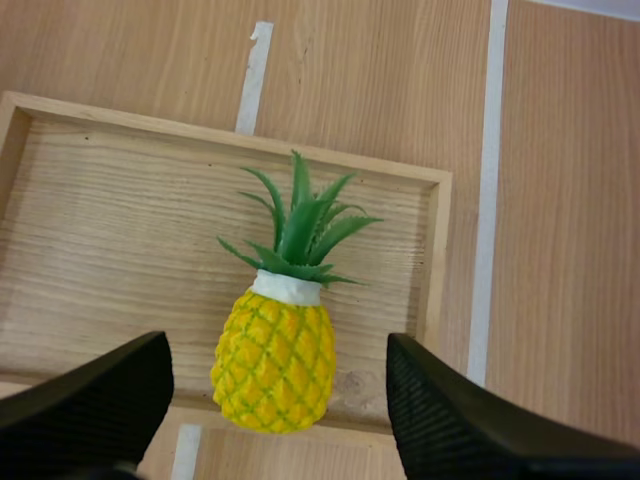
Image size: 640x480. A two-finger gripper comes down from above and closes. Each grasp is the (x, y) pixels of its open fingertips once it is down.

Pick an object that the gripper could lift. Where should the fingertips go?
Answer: [[220, 271], [354, 307]]

